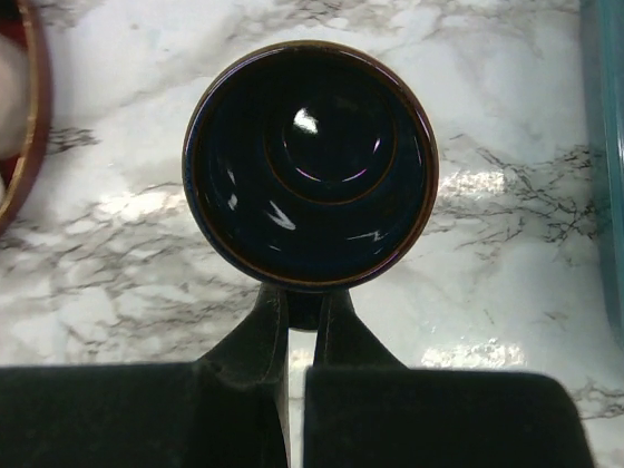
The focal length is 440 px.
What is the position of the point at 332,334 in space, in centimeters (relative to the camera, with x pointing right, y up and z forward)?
(0.4, -2.1, 9.3)

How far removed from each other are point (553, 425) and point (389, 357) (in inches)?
2.09

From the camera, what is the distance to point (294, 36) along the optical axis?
0.284 meters

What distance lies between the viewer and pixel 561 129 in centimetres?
26.3

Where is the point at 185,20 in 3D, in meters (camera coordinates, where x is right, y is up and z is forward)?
(-0.084, 0.143, 0.293)

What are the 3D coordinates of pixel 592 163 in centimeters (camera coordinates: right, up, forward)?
(17.3, 4.4, 26.1)

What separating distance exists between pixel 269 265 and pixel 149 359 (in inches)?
9.05

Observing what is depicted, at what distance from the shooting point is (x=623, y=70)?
0.591 feet

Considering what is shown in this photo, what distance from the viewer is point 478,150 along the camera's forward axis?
10.65 inches

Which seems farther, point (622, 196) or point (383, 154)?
point (622, 196)

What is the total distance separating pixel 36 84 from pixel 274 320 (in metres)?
0.270

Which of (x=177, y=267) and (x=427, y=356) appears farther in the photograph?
(x=177, y=267)

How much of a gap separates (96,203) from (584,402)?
1.148 ft

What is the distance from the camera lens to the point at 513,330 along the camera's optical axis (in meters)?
0.273

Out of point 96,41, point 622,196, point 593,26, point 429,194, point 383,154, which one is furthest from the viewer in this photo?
point 96,41

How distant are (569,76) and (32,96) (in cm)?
33.8

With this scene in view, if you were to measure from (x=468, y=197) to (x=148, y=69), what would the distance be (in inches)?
9.01

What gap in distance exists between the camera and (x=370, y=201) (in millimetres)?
132

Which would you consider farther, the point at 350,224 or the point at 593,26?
the point at 593,26

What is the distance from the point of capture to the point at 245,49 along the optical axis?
0.288 m

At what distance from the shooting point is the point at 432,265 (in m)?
0.278

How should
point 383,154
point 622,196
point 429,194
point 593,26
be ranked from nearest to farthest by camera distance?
point 429,194, point 383,154, point 622,196, point 593,26

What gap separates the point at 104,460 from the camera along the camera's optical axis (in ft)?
0.099
